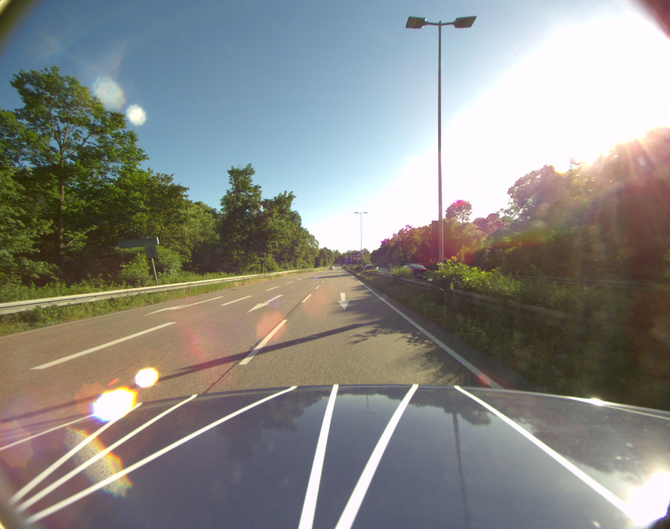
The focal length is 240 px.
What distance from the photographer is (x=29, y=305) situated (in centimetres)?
672

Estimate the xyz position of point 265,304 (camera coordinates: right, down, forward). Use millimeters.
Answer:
(-3169, 1675, 10507)

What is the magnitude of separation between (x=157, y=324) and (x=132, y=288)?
584 centimetres

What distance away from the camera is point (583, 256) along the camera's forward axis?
1626 centimetres

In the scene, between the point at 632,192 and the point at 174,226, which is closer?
the point at 632,192

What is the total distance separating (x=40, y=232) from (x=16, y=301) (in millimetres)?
15541

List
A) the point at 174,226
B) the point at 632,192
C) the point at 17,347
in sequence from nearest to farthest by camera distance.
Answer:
1. the point at 17,347
2. the point at 632,192
3. the point at 174,226

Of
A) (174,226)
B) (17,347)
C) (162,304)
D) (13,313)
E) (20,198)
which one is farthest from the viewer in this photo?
(174,226)

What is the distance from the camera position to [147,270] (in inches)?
555

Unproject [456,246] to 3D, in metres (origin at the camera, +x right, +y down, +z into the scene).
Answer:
(20.16, -3.49, 39.43)

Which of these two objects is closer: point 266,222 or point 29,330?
point 29,330

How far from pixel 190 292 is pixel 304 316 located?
9.26m

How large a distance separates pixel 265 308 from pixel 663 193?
723 inches

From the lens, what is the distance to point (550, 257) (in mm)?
20946

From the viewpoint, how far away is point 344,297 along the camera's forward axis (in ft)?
39.5

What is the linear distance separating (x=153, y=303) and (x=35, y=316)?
455cm

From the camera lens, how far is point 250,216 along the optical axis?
100 ft

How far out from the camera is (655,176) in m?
10.8

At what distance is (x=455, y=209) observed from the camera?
5787cm

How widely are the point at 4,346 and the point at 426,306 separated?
37.0ft

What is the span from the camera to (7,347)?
5557 millimetres

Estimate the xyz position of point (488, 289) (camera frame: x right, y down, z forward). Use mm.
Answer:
(3409, 504, 5262)

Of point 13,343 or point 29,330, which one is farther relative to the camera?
point 29,330
